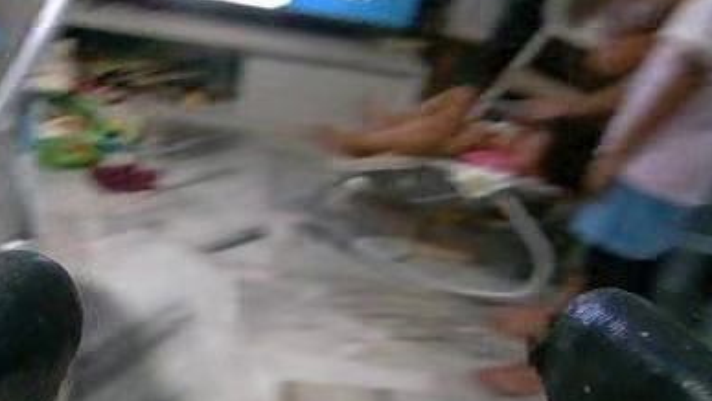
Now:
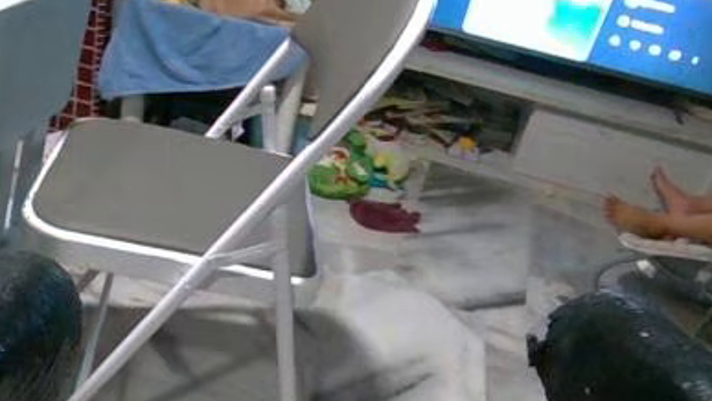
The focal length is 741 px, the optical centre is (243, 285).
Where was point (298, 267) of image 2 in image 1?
[15, 231]
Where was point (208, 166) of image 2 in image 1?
out of view
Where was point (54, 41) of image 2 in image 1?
out of view
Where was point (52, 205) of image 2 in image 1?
out of view
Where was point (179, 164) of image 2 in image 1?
out of view
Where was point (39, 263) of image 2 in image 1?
on the gripper
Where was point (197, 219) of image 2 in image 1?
out of view
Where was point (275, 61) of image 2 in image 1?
out of view
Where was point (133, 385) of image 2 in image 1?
out of view
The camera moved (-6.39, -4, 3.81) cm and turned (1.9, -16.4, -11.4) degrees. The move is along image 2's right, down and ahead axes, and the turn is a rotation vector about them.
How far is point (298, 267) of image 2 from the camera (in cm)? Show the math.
Match in image 1: (15, 231)
Lens distortion: small
With the camera's turn undone = (15, 231) rotated by (-1.9, 16.4, 11.4) degrees = (245, 236)
Shift in x = 245 - 298 = -53 px
Pixels from centre = 245 - 243 = 2 px
Depth = (focal length × move right - pixels from centre × move ahead) / shift = (741 × (-6.39) - 2 × 3.81) / (-53) = (-4734.99 - 7.62) / (-53) = -4742.61 / (-53) = 89.5 cm
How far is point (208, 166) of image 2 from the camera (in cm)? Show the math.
Match in image 1: out of view, so can't triangulate
Estimated depth ≈ 103.5 cm
